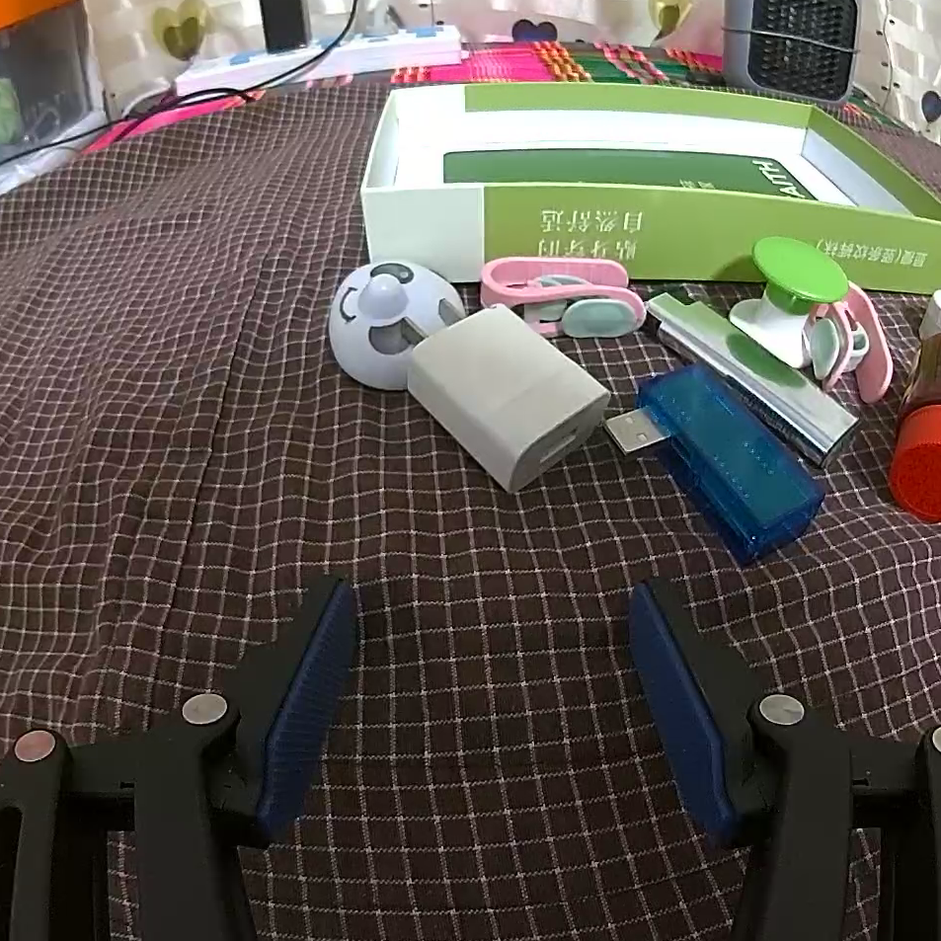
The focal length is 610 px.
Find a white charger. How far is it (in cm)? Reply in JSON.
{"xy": [506, 393], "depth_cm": 13.8}
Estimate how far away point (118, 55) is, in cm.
43.5
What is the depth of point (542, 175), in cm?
26.2
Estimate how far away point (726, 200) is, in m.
0.18
